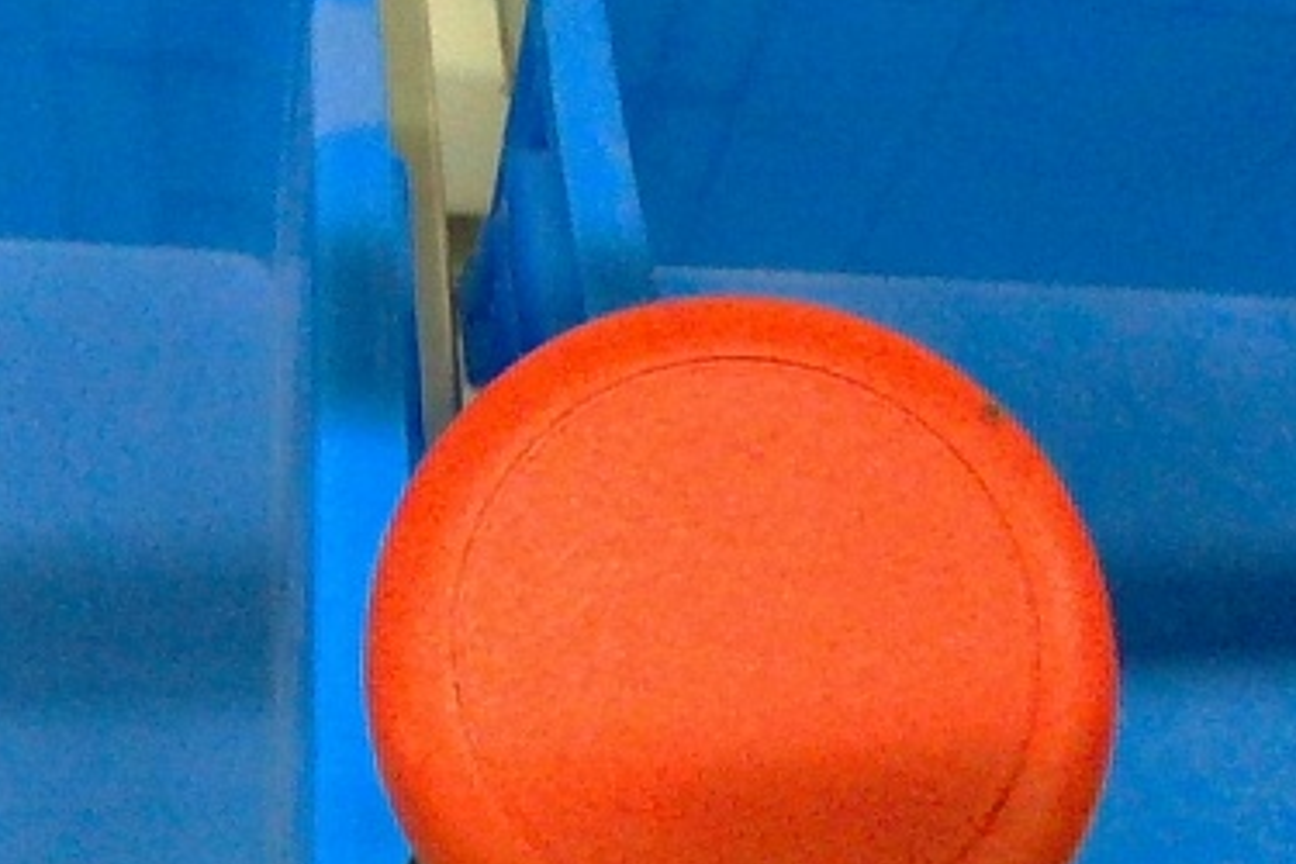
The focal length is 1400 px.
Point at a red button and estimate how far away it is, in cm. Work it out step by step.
Position in the image: (741, 668)
Endpoints: (368, 672), (1118, 672)
Span in the image = 1118 - 368 = 750 px
True span ≈ 3.6 cm
Distance = focal length * true span / span in the image = 1400 * 3.6 / 750 = 6.7 cm
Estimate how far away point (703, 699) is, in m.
0.065
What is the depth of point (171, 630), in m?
0.386
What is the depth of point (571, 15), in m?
0.322
